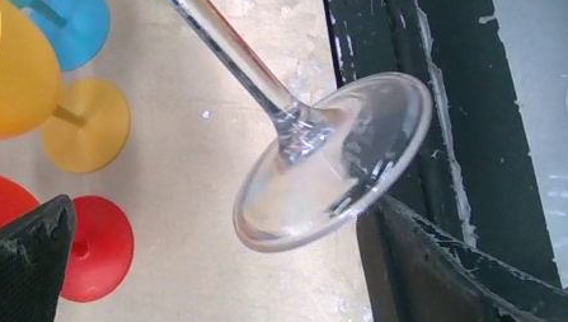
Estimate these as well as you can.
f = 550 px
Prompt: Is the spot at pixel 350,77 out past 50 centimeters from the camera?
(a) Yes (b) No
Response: b

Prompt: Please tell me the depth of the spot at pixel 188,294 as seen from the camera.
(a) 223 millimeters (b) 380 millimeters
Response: b

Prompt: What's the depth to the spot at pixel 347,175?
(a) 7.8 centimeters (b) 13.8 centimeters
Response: b

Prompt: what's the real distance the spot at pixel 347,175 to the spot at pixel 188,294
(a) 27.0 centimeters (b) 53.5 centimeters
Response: a

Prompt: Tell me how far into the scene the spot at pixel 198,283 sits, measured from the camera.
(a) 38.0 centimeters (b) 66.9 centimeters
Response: a

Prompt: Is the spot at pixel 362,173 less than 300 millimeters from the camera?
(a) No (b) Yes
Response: b

